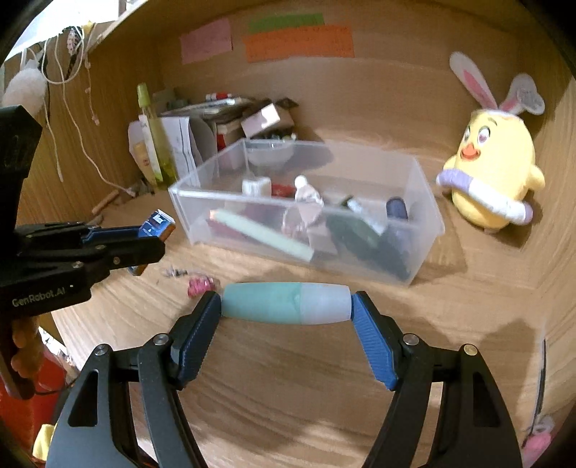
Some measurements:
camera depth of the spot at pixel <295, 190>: 13 inches
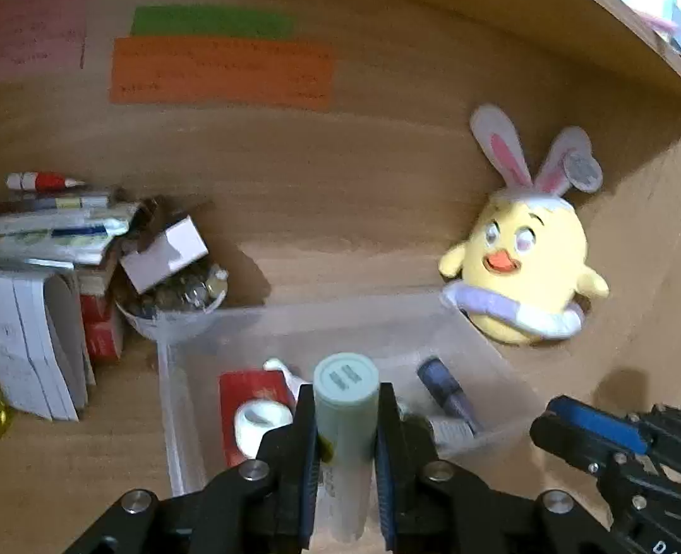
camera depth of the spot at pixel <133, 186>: 13 inches
